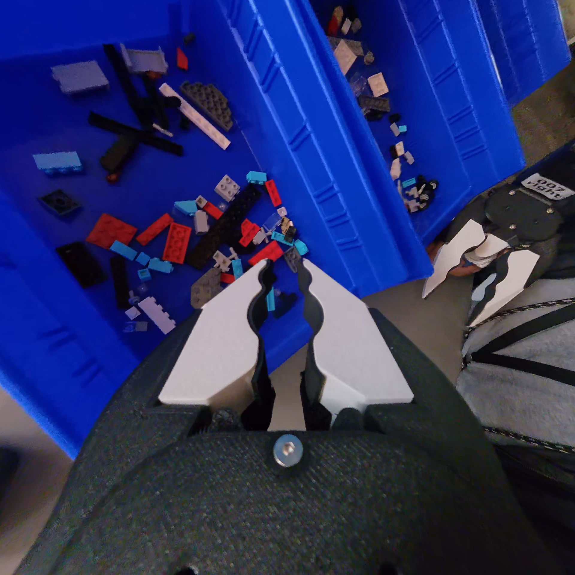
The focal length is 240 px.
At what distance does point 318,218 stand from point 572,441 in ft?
1.213

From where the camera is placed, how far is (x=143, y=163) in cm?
19.6

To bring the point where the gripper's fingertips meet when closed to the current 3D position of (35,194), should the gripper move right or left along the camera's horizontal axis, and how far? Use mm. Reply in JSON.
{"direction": "left", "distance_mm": 174}

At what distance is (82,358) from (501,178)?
0.439 metres

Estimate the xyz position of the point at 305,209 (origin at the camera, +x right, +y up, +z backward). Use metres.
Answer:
(0.017, 0.073, -0.225)

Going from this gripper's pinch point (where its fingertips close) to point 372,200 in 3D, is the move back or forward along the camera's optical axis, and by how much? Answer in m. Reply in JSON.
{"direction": "forward", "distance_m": 0.019}

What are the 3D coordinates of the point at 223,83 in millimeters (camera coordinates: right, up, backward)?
(-57, 181, -214)

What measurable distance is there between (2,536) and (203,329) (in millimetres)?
233

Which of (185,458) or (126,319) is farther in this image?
(126,319)

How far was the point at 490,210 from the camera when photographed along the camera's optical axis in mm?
265

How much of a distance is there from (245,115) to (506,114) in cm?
27.5

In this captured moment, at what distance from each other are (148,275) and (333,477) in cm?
19.3

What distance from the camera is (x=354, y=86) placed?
0.944ft

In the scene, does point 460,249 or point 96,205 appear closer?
point 96,205

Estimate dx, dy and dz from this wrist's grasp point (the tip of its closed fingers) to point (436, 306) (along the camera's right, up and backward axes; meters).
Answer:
(0.227, -0.045, -0.215)

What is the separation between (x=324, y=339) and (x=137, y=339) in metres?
0.175

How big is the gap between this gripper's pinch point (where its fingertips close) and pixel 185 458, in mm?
117

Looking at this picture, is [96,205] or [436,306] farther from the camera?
[436,306]

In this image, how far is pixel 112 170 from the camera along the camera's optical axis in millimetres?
181

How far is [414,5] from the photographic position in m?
0.253

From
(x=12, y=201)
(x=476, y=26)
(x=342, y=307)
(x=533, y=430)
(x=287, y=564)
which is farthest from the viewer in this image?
(x=533, y=430)

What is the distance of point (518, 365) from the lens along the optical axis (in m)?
0.313

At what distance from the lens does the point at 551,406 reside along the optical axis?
28.1 cm

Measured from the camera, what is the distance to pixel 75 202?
0.567ft

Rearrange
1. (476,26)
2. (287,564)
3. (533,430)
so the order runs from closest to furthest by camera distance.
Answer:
(287,564)
(476,26)
(533,430)

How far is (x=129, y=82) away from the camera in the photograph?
0.615 feet

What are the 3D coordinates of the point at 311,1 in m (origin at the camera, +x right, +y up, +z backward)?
(0.025, 0.293, -0.247)
